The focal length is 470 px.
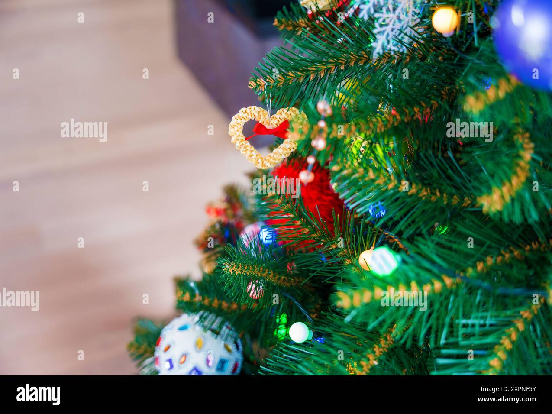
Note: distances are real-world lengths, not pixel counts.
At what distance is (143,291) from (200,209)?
0.31m

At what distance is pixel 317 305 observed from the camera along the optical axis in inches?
21.3

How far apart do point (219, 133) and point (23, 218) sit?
70 cm

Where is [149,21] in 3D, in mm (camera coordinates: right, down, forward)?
(-557, -813, 2069)

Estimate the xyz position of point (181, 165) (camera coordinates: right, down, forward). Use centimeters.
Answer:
(-32, -14, 161)

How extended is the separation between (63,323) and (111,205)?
40 centimetres

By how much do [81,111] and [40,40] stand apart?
0.49m

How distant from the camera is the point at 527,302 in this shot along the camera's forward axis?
329 mm

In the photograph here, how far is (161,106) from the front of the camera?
178 cm

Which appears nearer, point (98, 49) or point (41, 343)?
point (41, 343)

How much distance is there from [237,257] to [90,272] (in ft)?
3.28

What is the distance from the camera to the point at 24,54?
1949 millimetres

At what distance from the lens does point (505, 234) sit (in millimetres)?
364

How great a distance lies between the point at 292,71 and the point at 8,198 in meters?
1.38

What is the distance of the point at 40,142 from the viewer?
1.67 metres

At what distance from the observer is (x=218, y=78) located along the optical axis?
168 centimetres

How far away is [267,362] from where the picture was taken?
500mm

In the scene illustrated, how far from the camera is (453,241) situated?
388 mm

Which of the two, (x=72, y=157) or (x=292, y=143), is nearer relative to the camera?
(x=292, y=143)

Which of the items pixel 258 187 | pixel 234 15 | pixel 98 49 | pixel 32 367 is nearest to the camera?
pixel 258 187

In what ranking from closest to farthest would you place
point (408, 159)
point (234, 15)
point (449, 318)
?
point (449, 318) → point (408, 159) → point (234, 15)

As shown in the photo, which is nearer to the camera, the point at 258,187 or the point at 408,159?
the point at 408,159

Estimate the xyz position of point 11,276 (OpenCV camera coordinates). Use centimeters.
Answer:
(-76, 20, 135)
